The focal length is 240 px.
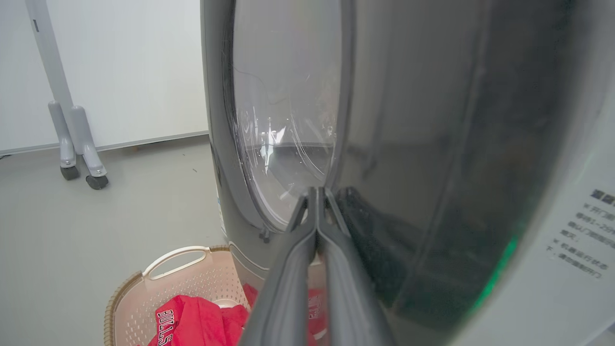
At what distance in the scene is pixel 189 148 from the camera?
116.2 centimetres

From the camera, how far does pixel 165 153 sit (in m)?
1.097

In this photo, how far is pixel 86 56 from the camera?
74.6 centimetres

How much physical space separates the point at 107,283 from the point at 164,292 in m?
0.217

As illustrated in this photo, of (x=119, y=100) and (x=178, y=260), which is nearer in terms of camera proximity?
(x=178, y=260)

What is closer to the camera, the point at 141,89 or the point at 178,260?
the point at 178,260

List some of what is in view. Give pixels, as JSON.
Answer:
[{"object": "washing machine door", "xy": [432, 143]}]

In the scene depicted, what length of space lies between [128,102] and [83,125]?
0.163m

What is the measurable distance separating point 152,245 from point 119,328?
33.9 centimetres

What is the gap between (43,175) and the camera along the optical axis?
0.829 m

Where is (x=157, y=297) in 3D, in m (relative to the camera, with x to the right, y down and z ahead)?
(-0.256, 0.183, 0.402)

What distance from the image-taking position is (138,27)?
0.791m

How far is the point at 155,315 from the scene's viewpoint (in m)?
0.384

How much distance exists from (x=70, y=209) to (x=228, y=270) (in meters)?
0.622

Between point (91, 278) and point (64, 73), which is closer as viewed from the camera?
point (91, 278)

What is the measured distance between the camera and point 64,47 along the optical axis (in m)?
0.711

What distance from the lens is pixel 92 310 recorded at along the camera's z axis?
454 millimetres

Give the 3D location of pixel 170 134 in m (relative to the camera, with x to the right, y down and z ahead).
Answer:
(-0.562, -0.236, 0.973)
